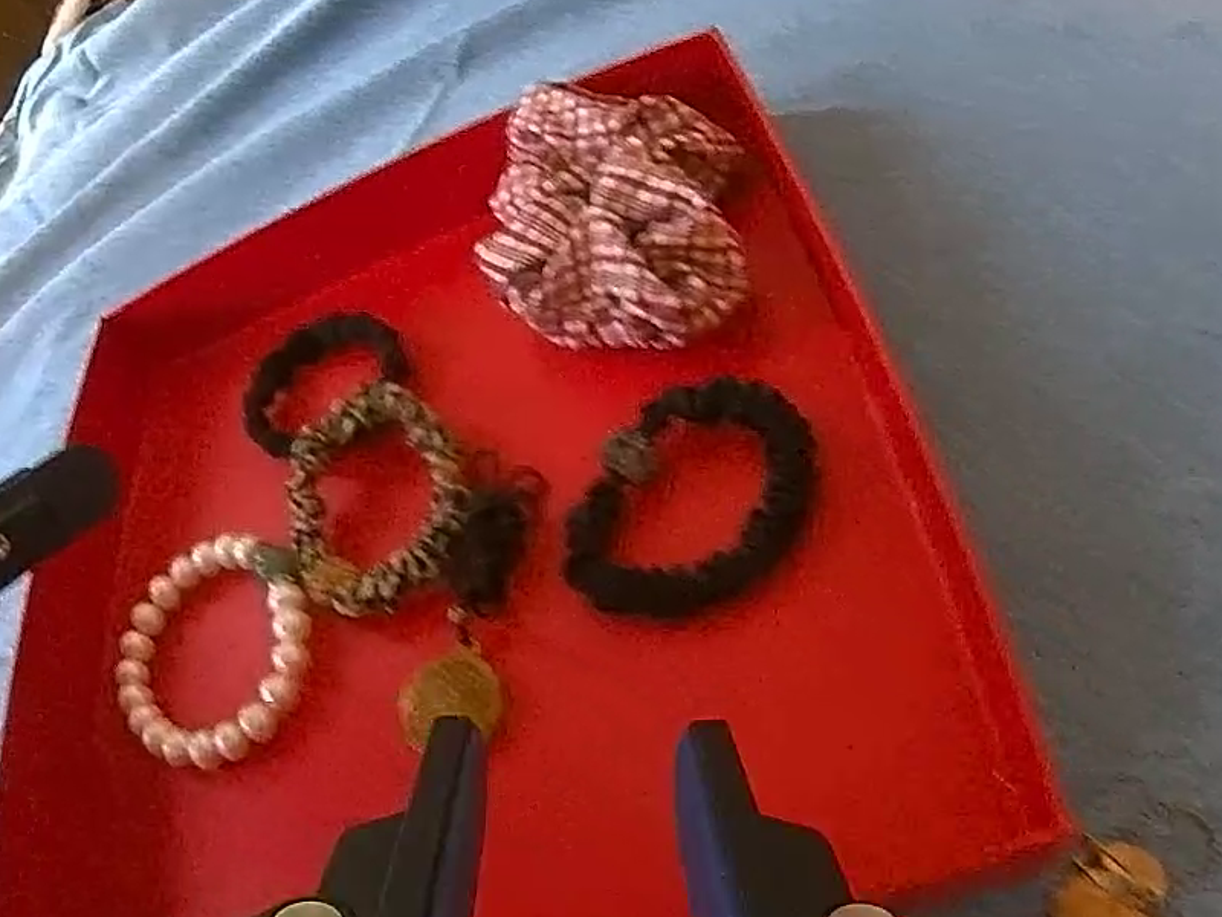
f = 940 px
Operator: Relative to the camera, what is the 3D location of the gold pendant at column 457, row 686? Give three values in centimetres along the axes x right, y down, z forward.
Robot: (-2.5, 4.0, 20.1)
